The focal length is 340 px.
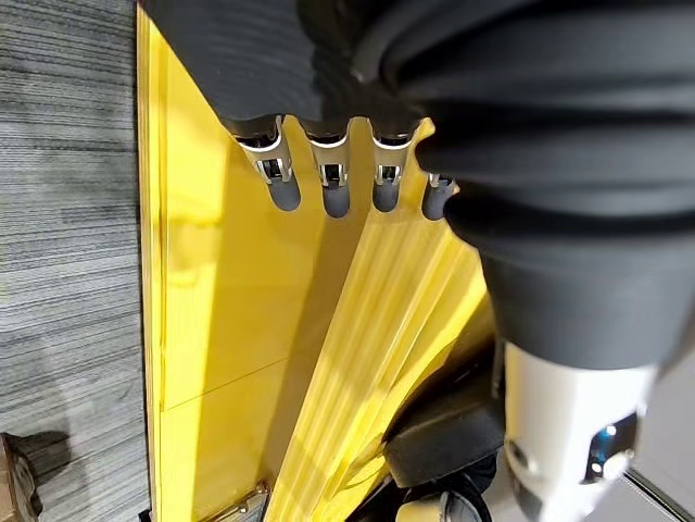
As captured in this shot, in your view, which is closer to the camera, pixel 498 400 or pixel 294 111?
pixel 294 111

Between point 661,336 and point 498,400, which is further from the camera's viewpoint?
point 498,400

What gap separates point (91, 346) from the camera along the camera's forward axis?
2.171ft

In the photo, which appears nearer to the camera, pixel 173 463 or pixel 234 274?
pixel 234 274

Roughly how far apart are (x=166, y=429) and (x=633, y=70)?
0.79m

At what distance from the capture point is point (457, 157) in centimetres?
6.1

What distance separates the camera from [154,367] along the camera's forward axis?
0.56 m

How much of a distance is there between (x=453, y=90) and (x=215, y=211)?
0.48 meters

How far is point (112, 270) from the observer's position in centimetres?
61.2

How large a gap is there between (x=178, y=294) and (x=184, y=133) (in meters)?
0.23

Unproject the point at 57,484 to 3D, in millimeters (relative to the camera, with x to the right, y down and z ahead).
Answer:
(-680, 461, 770)

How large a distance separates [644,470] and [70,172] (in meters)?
1.31

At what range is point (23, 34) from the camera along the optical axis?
38.0 cm

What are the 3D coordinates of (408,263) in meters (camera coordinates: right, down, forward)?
(0.025, -0.008, 0.162)

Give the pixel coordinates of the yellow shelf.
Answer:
(216, 305)

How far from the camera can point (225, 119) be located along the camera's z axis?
9.6 cm

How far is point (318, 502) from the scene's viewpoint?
10.69 inches

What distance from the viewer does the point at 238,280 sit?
57.9 cm
